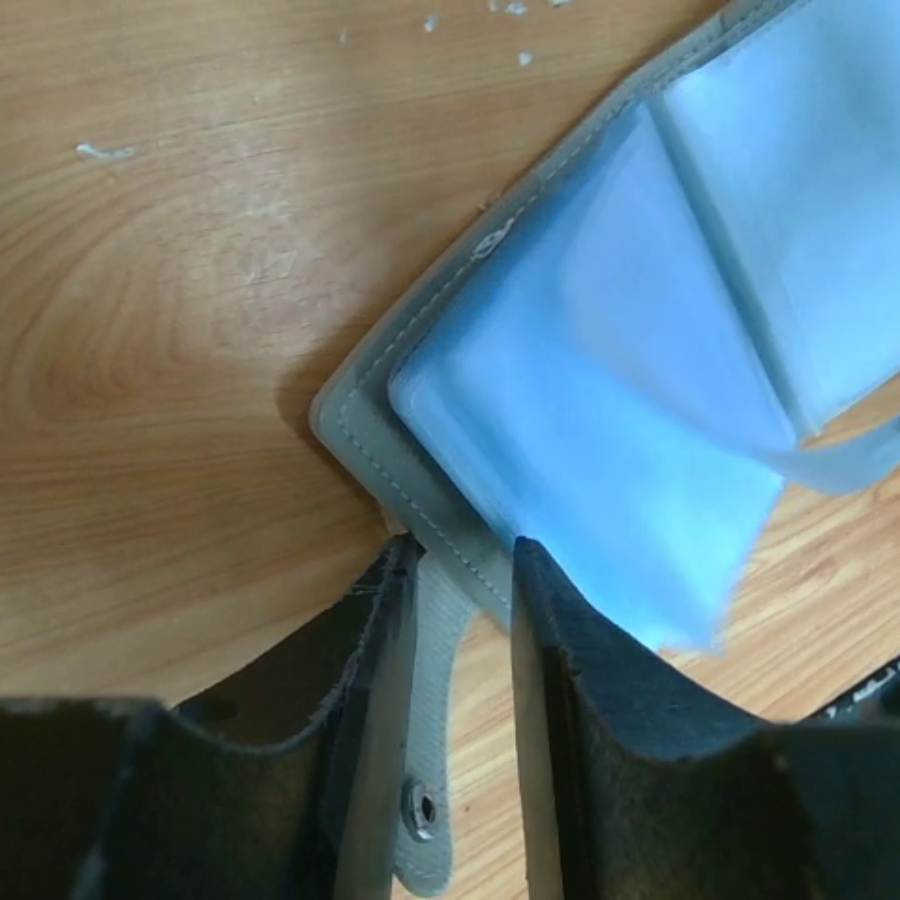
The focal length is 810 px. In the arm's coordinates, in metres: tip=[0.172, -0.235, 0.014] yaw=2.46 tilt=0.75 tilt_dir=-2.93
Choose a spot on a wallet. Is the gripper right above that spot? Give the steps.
Wallet: at (767, 225)
Where the gripper would land: (452, 544)
Gap right in the picture: about 0.069 m
Gap up in the picture: about 0.057 m
Picture right, in the arm's axes = (cos(yaw), sin(yaw)) = (cos(2.46), sin(2.46)) = (-0.777, 0.630)
Picture up, in the arm's axes = (-sin(yaw), cos(yaw)) = (-0.630, -0.777)
Move = gap right * picture right + gap up * picture up = 0.069 * (-0.777, 0.630) + 0.057 * (-0.630, -0.777) = (-0.090, -0.001) m
Target = tip + move = (0.172, -0.235) + (-0.090, -0.001) = (0.082, -0.236) m
Distance to move = sqrt((-0.090)^2 + (-0.001)^2) = 0.090 m
Lined up (within 0.02 m)? 0.090 >= 0.02, so no
